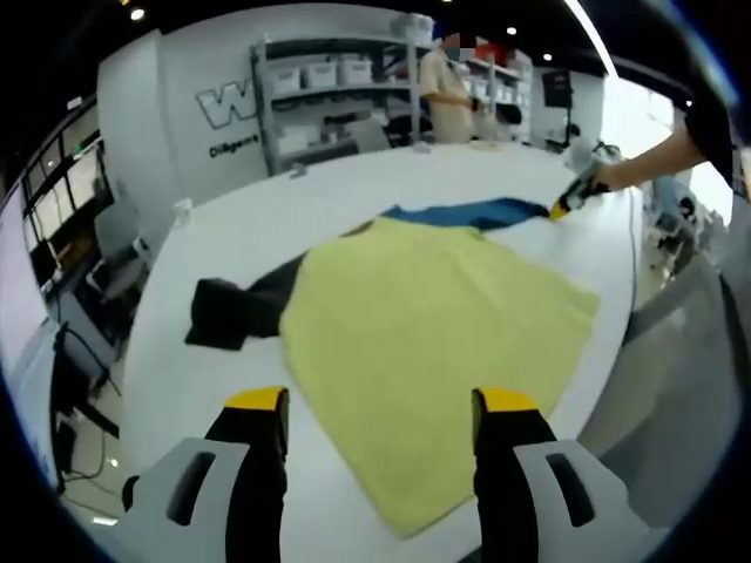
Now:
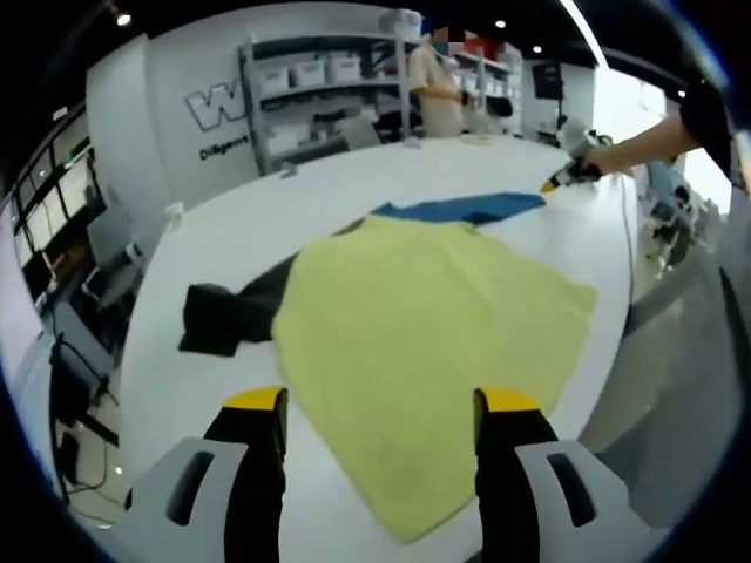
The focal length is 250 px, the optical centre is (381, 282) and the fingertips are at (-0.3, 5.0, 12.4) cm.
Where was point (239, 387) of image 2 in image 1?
[242, 385]
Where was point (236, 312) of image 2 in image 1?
[245, 307]
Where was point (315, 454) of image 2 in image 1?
[320, 451]
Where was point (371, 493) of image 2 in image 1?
[375, 490]
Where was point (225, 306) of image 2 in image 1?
[234, 301]
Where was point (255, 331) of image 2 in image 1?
[262, 326]
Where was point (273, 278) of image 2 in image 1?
[283, 275]
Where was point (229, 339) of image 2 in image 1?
[236, 333]
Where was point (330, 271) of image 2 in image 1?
[338, 271]
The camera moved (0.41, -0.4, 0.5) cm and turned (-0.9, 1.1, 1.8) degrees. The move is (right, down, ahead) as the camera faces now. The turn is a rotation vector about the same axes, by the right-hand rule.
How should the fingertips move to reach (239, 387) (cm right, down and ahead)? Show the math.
Match in image 1: (242, 385)
Lens distortion: too large to triangulate
Depth ≈ 21.8 cm
Right of the camera ≈ -15.1 cm
Down from the camera ≈ 11.2 cm
Offset = (right, down, depth) - fingertips = (-15.1, 11.2, 21.8) - (-0.3, 5.0, 12.4) = (-14.8, 6.2, 9.4) cm
Between the fingers? no
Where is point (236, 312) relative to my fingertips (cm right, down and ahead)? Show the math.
Match in image 1: (245, 307)
Lens distortion: too large to triangulate
Depth ≈ 25.6 cm
Right of the camera ≈ -17.0 cm
Down from the camera ≈ 3.6 cm
Offset = (right, down, depth) - fingertips = (-17.0, 3.6, 25.6) - (-0.3, 5.0, 12.4) = (-16.7, -1.4, 13.2) cm
Between the fingers? no
